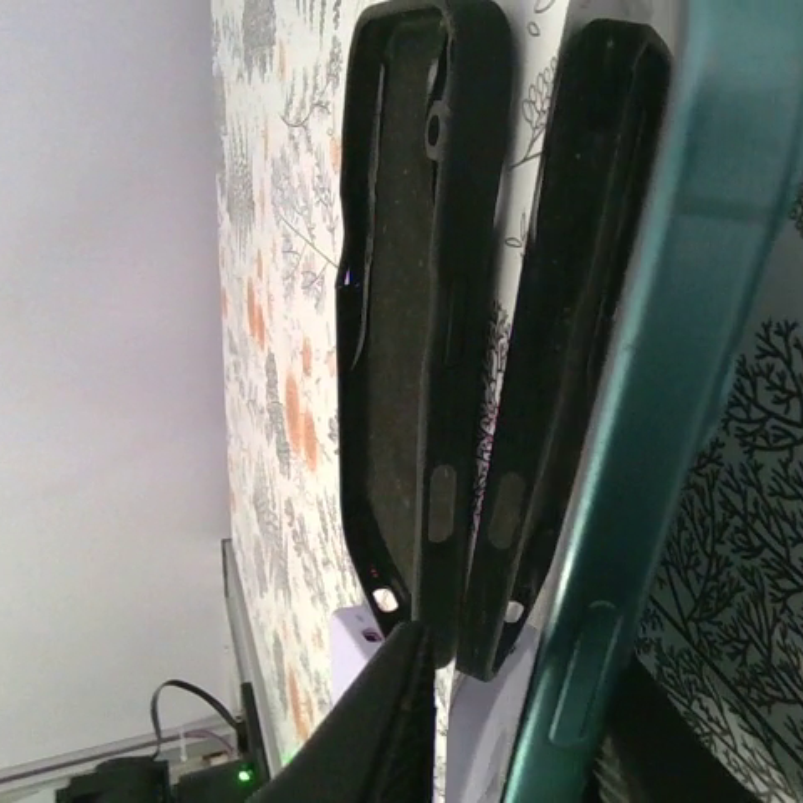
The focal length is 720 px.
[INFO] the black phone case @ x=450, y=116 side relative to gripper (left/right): Left
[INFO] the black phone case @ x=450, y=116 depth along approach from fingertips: 2.5 inches
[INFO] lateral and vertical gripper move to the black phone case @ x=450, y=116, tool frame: 0.5 inches to the left and 2.5 inches up
